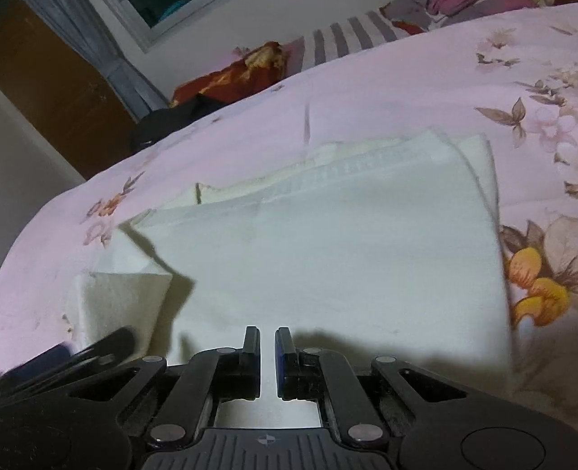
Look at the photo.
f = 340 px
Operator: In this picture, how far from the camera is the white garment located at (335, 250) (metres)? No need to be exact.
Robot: 0.22 metres.
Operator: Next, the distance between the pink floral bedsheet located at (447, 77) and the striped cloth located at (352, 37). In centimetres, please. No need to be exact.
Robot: 118 centimetres.
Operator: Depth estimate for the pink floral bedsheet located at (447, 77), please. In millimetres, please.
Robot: 293 millimetres.
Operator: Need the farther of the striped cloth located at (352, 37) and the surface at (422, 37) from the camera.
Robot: The striped cloth located at (352, 37).
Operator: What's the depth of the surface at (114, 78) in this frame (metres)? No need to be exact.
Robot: 1.64 metres.
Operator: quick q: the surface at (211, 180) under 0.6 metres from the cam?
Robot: Yes.
